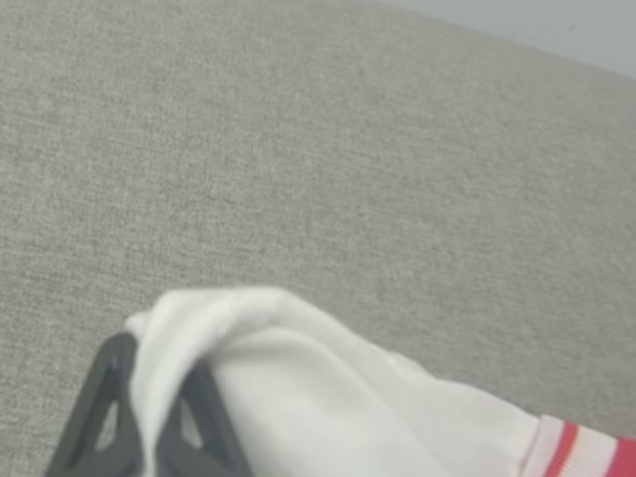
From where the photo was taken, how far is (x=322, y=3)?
1.184 feet

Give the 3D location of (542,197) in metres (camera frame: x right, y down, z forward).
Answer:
(0.080, -0.014, 0.284)

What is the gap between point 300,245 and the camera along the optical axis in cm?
21.6

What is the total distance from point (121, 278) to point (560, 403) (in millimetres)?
122

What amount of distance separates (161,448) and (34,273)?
0.11m

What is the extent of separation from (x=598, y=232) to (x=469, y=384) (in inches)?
4.14

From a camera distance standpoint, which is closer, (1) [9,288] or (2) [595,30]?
(1) [9,288]

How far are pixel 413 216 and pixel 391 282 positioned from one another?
3.6 cm

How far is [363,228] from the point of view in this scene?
0.764 ft

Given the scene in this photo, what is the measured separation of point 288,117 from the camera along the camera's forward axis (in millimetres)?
268

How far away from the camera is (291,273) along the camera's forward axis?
0.21 metres

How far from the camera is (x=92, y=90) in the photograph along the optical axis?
0.24 metres

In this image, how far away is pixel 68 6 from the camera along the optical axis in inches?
10.92

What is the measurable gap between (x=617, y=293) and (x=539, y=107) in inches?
4.71

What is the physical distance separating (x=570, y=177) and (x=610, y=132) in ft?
0.21

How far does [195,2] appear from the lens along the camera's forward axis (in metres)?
0.32

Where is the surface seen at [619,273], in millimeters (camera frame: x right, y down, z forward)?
(99, 12, 264)

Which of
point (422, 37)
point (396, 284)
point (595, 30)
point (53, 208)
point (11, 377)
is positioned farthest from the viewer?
point (595, 30)

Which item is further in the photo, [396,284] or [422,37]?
[422,37]

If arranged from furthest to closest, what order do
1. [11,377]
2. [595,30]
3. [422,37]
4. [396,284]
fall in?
[595,30], [422,37], [396,284], [11,377]

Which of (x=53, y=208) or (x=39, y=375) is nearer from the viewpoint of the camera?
(x=39, y=375)

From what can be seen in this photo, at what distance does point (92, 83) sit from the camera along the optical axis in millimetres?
241

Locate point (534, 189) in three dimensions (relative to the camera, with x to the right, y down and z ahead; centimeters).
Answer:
(7.7, -1.7, 28.6)
